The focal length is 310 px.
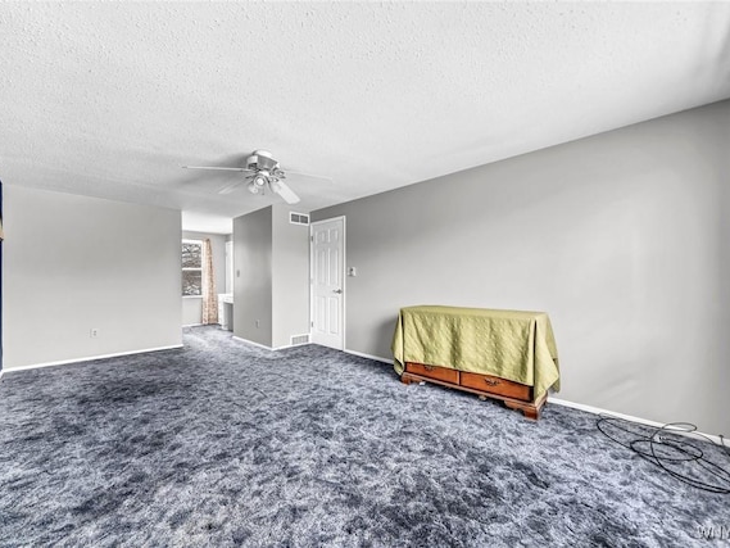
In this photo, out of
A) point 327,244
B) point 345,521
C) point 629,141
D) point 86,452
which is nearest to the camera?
point 345,521

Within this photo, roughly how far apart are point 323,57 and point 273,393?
2853 mm

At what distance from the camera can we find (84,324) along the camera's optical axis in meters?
4.35

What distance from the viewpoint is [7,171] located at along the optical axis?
336 centimetres

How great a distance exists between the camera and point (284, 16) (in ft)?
4.70

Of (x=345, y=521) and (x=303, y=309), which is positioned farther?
(x=303, y=309)

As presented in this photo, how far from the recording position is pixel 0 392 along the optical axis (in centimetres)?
311

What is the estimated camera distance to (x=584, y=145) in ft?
8.86

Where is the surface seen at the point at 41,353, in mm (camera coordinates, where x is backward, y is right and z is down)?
(-4018, -4216, 1038)

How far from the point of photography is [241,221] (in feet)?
18.8

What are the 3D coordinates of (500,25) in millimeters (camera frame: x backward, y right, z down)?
(-1514, 660, -1209)

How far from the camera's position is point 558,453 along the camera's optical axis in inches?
81.7

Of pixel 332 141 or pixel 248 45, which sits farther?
pixel 332 141

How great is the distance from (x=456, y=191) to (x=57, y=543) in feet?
12.8

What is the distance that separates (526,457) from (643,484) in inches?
23.0

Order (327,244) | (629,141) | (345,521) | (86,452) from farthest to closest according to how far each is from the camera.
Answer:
(327,244) > (629,141) > (86,452) > (345,521)

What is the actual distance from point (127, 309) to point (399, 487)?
4.89m

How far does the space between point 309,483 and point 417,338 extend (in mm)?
1882

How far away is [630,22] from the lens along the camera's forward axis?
4.96 ft

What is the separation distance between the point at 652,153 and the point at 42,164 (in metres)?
5.62

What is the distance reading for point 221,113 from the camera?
2243mm

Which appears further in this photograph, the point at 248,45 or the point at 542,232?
the point at 542,232

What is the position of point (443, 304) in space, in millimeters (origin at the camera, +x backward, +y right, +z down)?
(-3676, 923, 365)
